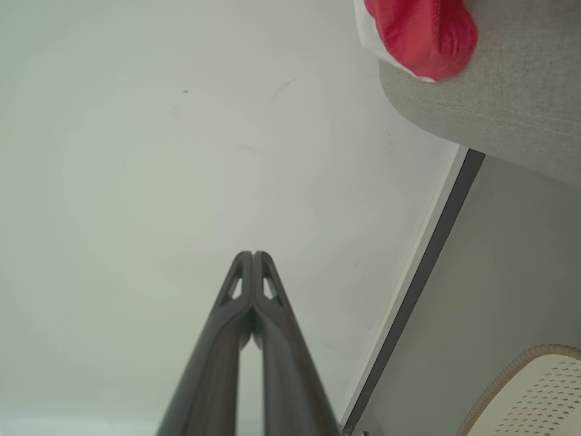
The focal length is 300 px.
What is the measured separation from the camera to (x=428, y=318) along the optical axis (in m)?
0.775

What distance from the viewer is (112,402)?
0.737 metres

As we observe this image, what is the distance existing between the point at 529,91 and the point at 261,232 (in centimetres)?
49.2

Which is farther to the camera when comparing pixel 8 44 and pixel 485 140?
pixel 8 44

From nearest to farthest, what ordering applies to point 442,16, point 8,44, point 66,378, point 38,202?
point 442,16
point 8,44
point 38,202
point 66,378

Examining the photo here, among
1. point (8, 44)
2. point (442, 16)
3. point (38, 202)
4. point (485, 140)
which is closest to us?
point (442, 16)

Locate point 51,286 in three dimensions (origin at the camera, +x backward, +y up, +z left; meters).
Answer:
(-0.587, -0.150, 0.529)

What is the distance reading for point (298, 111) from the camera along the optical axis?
556 mm

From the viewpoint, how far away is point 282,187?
601 millimetres

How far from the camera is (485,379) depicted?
648 millimetres

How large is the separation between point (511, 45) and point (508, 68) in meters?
0.013

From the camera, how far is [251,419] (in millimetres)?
826

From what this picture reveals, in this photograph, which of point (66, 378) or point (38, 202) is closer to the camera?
point (38, 202)

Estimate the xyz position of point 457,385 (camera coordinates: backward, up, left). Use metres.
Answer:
(-0.731, -0.409, -0.406)

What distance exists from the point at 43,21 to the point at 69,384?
0.824 meters

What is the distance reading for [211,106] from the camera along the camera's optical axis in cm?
52.9

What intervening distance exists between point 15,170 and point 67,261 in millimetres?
201

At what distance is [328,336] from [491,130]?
2.066 ft

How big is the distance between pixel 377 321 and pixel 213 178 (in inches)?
21.20

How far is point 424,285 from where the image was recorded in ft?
2.462

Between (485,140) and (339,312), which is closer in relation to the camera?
(485,140)

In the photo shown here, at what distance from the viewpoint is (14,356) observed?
63.3 cm

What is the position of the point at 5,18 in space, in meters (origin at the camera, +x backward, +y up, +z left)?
(-0.419, 0.315, 0.442)
